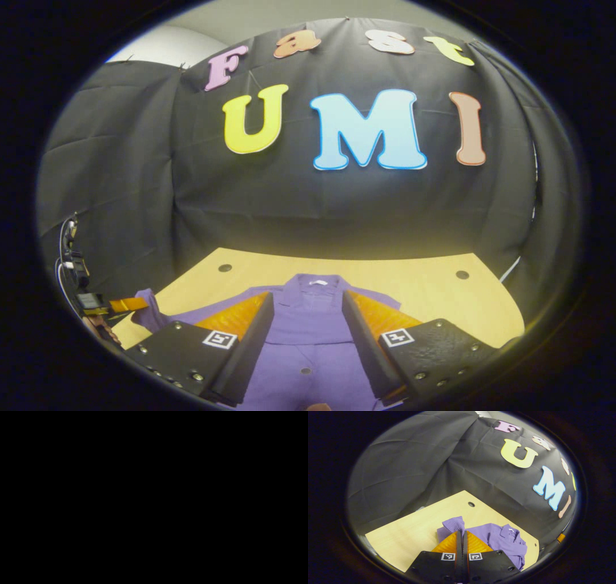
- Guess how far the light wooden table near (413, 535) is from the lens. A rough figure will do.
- 21 cm.
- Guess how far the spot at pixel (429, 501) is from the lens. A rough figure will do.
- 121 cm.
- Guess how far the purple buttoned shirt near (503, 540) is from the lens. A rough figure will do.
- 32 cm.
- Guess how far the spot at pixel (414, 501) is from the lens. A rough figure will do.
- 85 cm.
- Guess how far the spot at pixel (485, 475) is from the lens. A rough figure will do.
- 66 cm.
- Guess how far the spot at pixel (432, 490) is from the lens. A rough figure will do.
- 110 cm.
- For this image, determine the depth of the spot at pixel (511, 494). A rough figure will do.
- 57 cm.
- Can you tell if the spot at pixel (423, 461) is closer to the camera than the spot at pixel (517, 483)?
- No.
